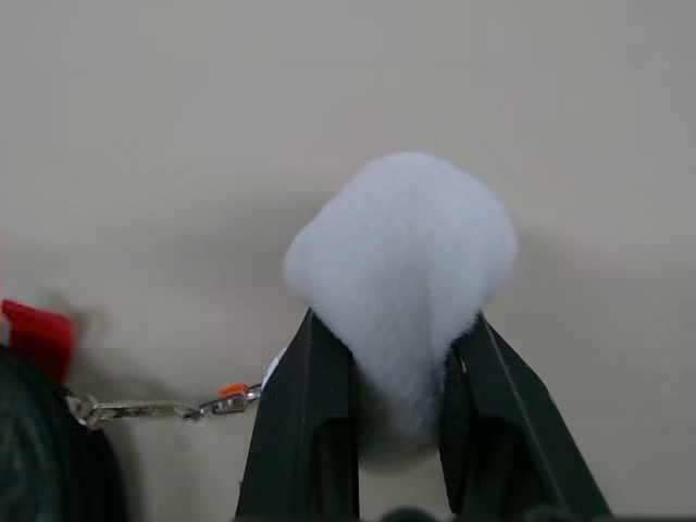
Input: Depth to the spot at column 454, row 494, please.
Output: The spot at column 454, row 494 sits about 0.064m away.
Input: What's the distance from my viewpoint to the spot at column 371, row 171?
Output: Depth: 0.077m.
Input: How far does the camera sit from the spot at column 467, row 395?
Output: The depth is 0.058m.
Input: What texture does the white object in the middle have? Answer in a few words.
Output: Soft and fuzzy
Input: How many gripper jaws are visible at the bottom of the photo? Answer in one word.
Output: Two
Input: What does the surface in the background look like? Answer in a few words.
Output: A plain, pale grey surface
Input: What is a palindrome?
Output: A palindrome is a word or phrase that reads the same forwards and backwards.
